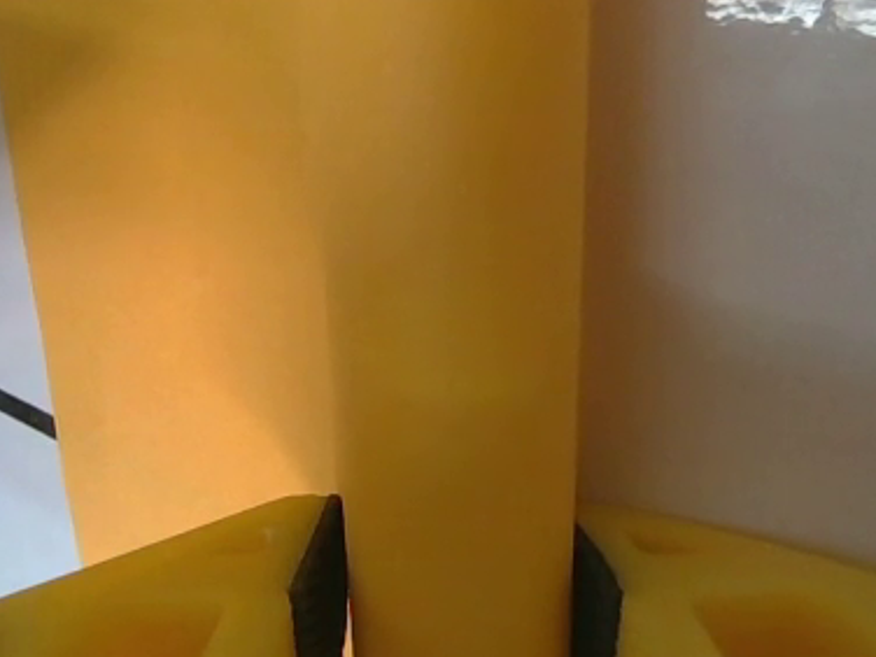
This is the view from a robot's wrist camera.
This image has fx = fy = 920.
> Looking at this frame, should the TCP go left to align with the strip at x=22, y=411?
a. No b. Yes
b. Yes
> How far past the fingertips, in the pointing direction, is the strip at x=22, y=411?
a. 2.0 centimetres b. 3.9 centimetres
b. 3.9 centimetres
